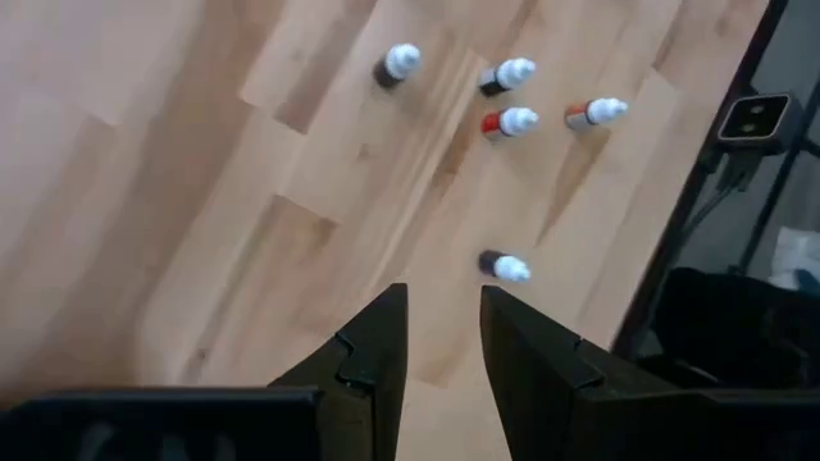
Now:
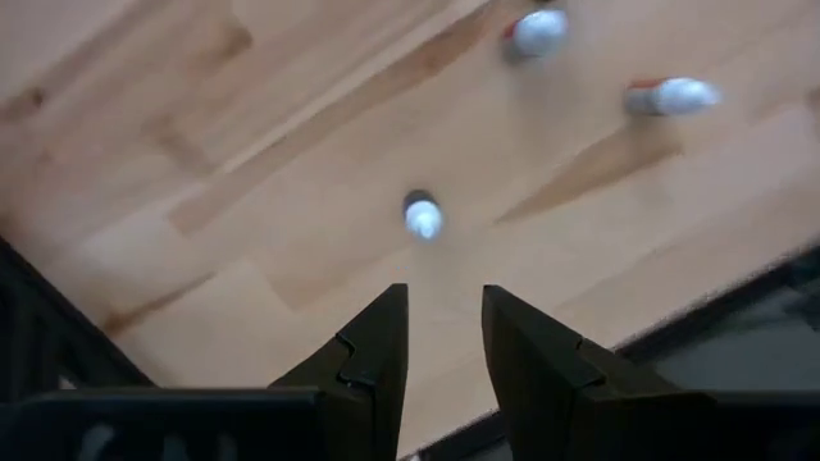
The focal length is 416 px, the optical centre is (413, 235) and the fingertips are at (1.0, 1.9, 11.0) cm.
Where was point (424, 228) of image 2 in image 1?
[523, 273]
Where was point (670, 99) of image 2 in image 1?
[601, 114]
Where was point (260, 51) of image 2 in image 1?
[344, 225]
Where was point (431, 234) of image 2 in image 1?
[529, 275]
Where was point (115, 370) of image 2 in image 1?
out of view
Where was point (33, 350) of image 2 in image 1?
out of view
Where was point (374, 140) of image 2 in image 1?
[441, 237]
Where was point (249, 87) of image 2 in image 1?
[346, 254]
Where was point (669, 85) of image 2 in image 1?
[594, 107]
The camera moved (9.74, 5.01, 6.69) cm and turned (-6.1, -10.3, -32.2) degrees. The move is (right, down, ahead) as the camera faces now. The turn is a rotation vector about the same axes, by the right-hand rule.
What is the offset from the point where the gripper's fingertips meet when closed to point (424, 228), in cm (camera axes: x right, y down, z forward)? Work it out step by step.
Match in image 1: (523, 273)
Lens distortion: small
With the camera's turn undone = (523, 273) rotated by (6.1, 10.3, 32.2) degrees = (574, 308)
Parallax in x = 574 - 424 = 150 px
Pixels from centre = 574 - 413 = 161 px
Depth = (focal length * move right - pixels from centre * move ahead) / parallax = (416 * 9.74 - 161 * 6.69) / 150 = (4051.84 - 1077.09) / 150 = 2974.75 / 150 = 19.8 cm
Right of the camera = (x - centre x) * depth / focal length = (424 - 413) * 19.8 / 416 = 0.5 cm
Down from the camera = (y - centre y) * depth / focal length = (228 - 235) * 19.8 / 416 = -0.3 cm
Offset = (right, down, depth) - fingertips = (0.5, -0.3, 19.8) - (1.0, 1.9, 11.0) = (-0.5, -2.2, 8.8) cm
Between the fingers? no
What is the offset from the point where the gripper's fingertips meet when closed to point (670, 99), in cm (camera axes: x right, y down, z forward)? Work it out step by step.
Match in image 1: (601, 114)
Lens distortion: small
With the camera's turn undone = (601, 114) rotated by (6.1, 10.3, 32.2) degrees = (759, 210)
Parallax in y = 210 - 99 = 111 px
Pixels from centre = 210 - 235 = -25 px
Depth = (focal length * move down - pixels from centre * move ahead) / parallax = (416 * 5.01 - (-25) * 6.69) / 111 = (2084.16 - (-167.25)) / 111 = 2251.41 / 111 = 20.3 cm
Right of the camera ≈ 12.7 cm
Down from the camera ≈ -6.7 cm
Offset = (right, down, depth) - fingertips = (12.7, -6.7, 20.3) - (1.0, 1.9, 11.0) = (11.7, -8.6, 9.3) cm
Between the fingers? no
